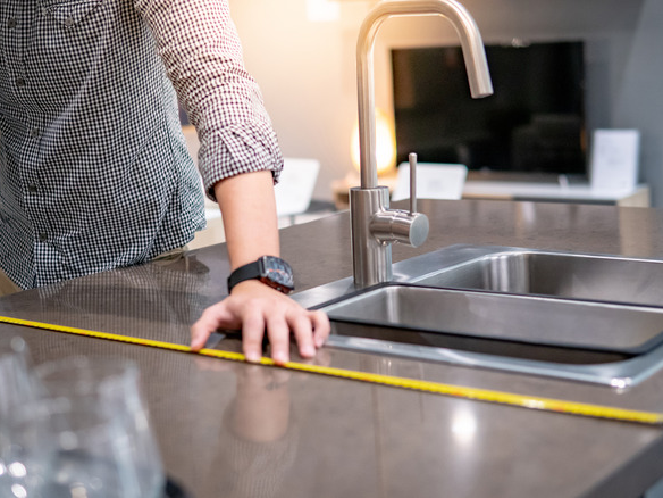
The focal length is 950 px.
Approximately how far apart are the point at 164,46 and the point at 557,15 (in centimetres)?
365

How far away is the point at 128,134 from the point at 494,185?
3.39 meters

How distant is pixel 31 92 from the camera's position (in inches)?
54.0

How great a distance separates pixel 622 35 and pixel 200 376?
3914 mm

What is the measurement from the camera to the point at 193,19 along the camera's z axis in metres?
1.17

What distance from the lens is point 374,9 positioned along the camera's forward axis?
118 centimetres

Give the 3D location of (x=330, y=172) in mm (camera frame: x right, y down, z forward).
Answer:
(-3, -433, 5392)

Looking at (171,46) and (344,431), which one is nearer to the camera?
(344,431)

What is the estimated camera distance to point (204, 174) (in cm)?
113

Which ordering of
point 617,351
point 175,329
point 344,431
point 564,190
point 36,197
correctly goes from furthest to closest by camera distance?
point 564,190, point 36,197, point 175,329, point 617,351, point 344,431

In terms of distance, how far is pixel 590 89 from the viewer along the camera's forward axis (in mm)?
4468

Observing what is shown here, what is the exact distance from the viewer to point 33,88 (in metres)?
1.37

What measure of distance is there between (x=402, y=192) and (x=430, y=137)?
642 millimetres

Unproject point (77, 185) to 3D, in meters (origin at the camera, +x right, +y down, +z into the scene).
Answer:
(-0.38, -0.09, 1.41)

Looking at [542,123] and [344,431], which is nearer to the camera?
[344,431]

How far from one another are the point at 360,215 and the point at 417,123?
379 centimetres

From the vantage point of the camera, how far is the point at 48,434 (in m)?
0.50

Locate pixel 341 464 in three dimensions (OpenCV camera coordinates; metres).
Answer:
(0.01, 0.15, 0.66)

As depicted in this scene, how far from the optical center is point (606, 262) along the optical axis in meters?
1.32

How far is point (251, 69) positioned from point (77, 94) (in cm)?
436

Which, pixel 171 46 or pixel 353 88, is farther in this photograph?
pixel 353 88

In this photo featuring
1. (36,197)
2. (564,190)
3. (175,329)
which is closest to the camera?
(175,329)

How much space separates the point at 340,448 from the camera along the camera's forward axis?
0.69 metres
